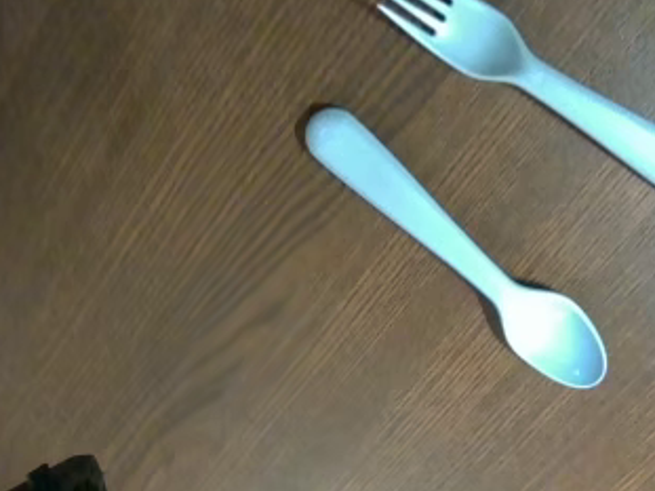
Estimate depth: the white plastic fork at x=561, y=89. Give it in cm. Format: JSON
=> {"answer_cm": 24.6}
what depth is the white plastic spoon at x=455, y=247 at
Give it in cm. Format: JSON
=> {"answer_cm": 27.7}
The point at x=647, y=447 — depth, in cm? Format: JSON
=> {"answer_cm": 30.1}
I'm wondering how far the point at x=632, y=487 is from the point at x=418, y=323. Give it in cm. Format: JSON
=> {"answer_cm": 13.6}
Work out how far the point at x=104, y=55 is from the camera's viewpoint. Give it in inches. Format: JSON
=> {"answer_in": 10.8}
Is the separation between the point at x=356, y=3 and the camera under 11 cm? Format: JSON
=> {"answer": false}
